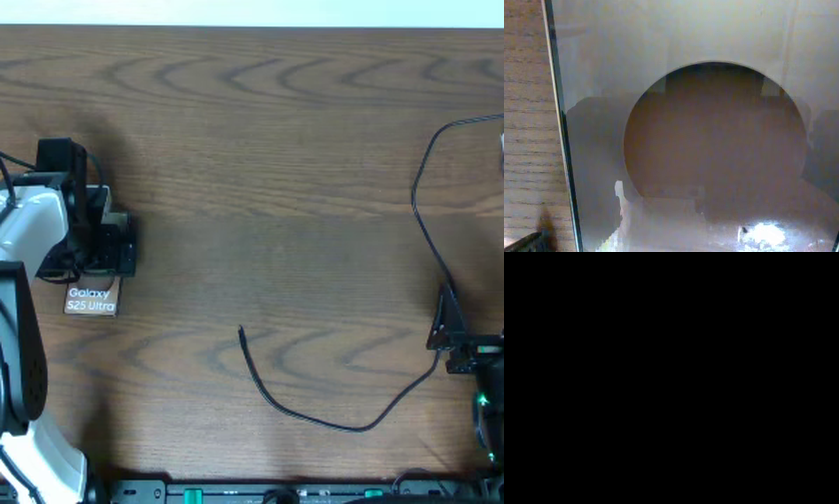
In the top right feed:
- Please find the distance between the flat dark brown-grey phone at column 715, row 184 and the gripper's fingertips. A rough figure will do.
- 3 centimeters
